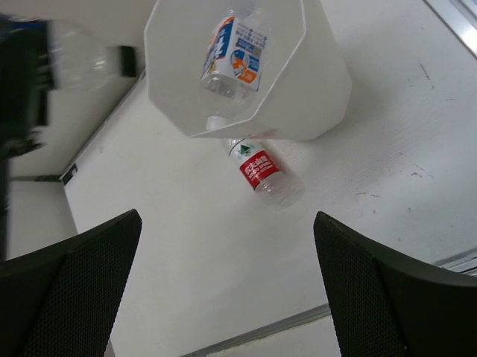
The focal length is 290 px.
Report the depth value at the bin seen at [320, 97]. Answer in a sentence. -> That's 0.369 meters.
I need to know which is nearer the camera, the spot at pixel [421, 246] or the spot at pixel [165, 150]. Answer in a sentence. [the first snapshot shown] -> The spot at pixel [421, 246] is nearer.
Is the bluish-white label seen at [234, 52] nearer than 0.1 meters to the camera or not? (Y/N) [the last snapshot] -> N
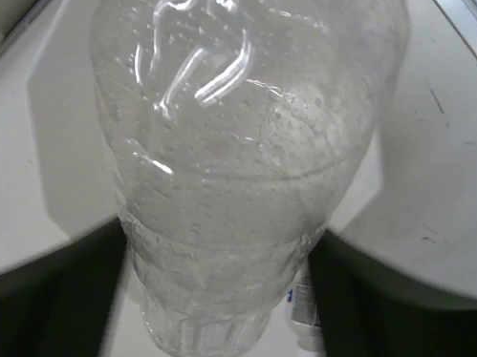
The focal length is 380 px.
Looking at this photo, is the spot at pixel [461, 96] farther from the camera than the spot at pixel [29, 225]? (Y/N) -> N
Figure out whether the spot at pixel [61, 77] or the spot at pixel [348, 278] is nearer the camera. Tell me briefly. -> The spot at pixel [348, 278], it seems.
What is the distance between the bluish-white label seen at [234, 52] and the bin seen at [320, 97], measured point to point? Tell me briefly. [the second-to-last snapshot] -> Straight line: 0.121 meters.
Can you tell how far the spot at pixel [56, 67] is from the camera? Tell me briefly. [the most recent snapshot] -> 0.245 meters.
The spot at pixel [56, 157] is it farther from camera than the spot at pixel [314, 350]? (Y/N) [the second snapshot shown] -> N
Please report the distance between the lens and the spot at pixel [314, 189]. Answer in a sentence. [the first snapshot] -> I'd say 0.535 meters.
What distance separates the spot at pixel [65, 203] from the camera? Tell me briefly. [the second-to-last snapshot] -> Looks like 1.062 meters.
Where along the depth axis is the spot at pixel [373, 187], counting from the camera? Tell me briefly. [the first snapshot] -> Estimated at 0.479 meters.
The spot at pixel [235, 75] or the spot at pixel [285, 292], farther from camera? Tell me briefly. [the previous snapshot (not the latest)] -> Probably the spot at pixel [285, 292].
